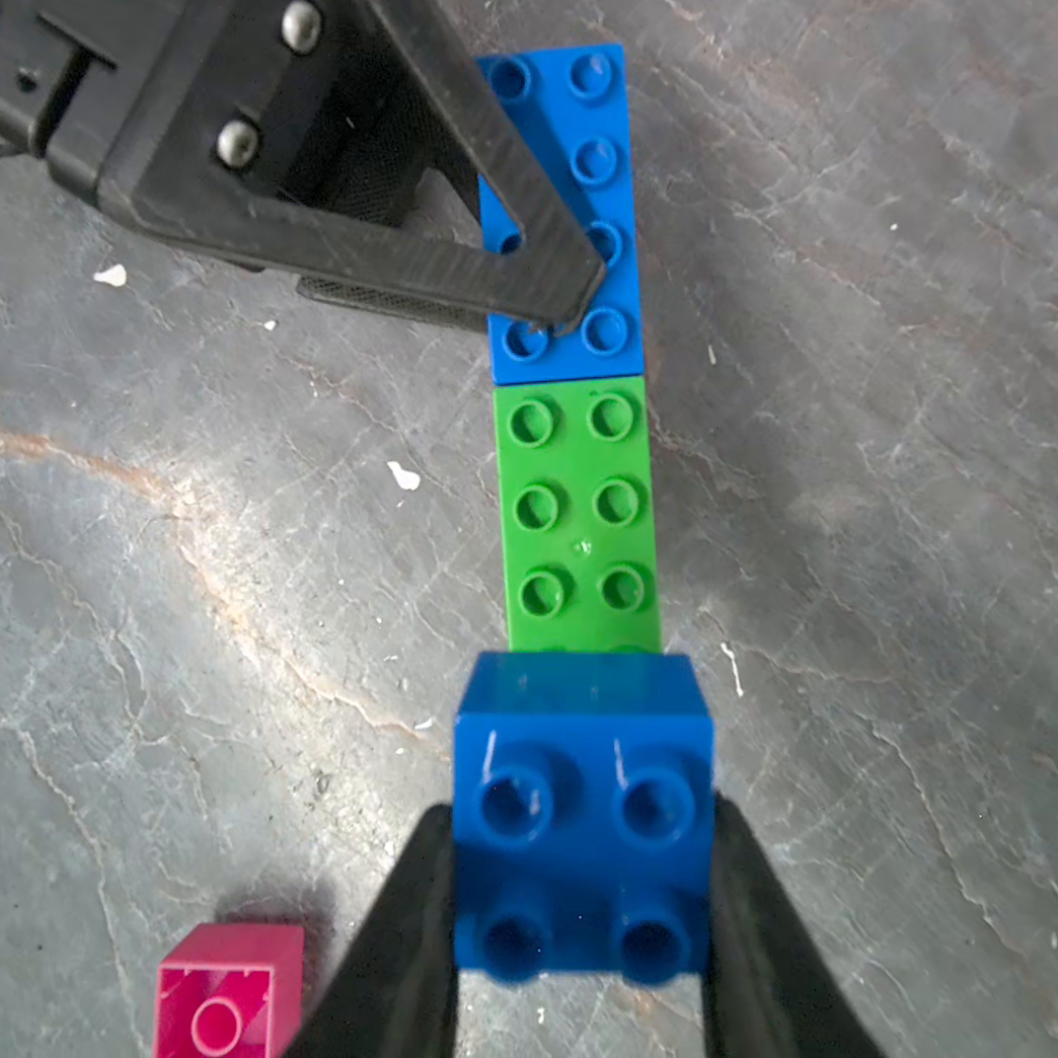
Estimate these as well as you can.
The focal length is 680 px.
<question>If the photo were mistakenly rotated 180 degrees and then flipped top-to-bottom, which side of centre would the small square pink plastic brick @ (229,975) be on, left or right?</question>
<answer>right</answer>
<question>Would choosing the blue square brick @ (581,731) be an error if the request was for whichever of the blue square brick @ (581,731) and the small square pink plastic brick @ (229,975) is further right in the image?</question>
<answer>no</answer>
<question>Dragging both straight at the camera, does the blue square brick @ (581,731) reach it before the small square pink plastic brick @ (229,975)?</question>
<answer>yes</answer>
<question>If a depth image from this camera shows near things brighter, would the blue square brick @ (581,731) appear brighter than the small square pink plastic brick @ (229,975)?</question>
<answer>yes</answer>
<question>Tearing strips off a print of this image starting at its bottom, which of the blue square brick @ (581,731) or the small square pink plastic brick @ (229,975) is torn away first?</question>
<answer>the small square pink plastic brick</answer>
